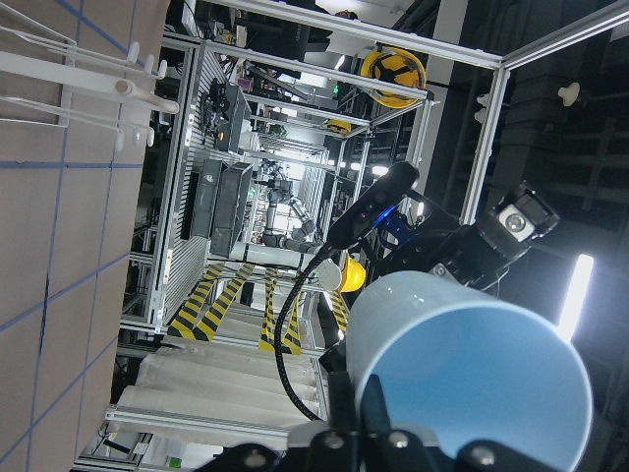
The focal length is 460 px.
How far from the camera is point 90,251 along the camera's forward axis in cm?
95.8

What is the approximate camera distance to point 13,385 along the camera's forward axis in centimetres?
73.0

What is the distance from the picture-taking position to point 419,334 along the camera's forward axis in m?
0.221

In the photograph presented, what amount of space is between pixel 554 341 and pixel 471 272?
0.355ft

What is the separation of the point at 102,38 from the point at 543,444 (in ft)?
2.993

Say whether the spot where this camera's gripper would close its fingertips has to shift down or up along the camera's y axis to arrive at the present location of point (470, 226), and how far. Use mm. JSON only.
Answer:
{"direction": "up", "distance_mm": 64}

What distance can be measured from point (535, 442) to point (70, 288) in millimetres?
918

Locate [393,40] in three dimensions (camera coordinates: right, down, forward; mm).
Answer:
(195, -502, 1160)

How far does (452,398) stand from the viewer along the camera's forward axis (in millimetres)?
204

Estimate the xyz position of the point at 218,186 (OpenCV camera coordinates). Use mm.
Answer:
(-432, -226, 1998)

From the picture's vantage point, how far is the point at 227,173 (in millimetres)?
1999

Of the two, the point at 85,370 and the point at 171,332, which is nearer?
the point at 85,370

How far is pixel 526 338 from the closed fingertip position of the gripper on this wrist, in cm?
6.7

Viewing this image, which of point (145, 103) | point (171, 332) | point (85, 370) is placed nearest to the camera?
point (145, 103)

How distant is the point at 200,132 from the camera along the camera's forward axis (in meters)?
1.924

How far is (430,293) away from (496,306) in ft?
0.091

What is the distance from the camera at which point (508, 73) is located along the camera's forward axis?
120.6cm

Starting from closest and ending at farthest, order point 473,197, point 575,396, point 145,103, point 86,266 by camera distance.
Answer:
point 575,396, point 145,103, point 86,266, point 473,197

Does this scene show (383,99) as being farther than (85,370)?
Yes

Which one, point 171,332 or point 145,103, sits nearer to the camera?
point 145,103

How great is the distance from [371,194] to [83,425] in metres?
1.120

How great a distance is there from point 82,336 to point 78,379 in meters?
0.105

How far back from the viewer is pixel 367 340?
0.529 ft

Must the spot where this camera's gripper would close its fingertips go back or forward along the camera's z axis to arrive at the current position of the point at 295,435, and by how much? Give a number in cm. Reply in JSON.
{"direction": "back", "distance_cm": 3.6}

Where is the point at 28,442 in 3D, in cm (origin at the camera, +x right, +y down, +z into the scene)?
(-52.6, 37.3, 82.4)

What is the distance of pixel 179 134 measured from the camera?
170.7 cm

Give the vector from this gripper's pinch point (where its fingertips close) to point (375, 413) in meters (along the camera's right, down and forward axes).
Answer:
(0.004, -0.008, -0.031)
